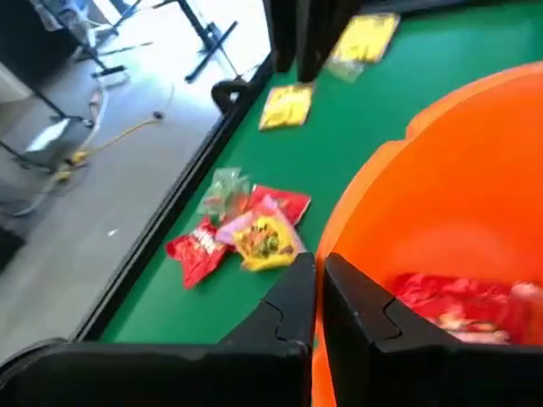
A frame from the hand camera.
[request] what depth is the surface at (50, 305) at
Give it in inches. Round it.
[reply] 75 in
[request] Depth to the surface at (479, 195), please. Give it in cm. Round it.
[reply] 15 cm
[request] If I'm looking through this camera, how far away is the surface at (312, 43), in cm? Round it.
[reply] 24 cm
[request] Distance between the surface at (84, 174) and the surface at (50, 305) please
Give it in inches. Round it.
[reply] 42 in
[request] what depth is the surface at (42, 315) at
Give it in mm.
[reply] 1891 mm
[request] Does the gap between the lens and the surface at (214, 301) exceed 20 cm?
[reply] yes
